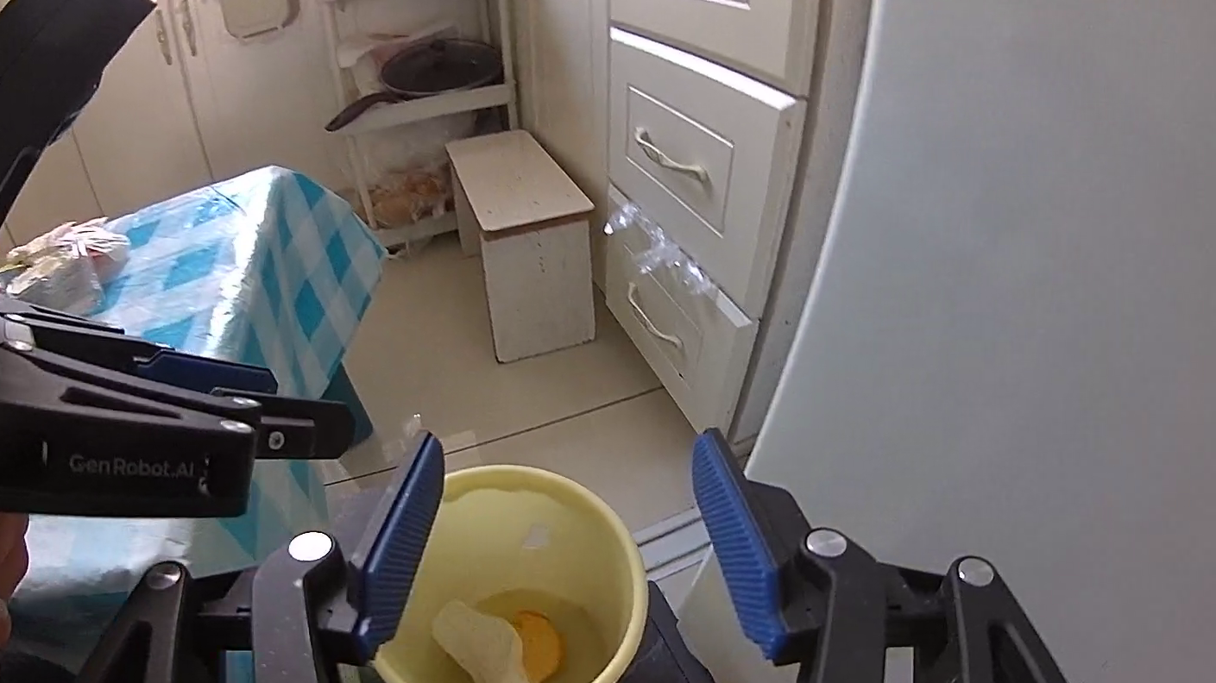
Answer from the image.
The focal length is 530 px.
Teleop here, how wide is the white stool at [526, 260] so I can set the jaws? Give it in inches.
~6.8 in.
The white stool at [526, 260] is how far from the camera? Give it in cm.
~79.9 cm.
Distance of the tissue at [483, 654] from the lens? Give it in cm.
~44.3 cm.
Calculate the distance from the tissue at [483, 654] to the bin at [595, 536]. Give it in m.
~0.184 m.
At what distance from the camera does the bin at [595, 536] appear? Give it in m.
~0.424 m.
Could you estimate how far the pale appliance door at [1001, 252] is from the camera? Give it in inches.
~5.0 in.
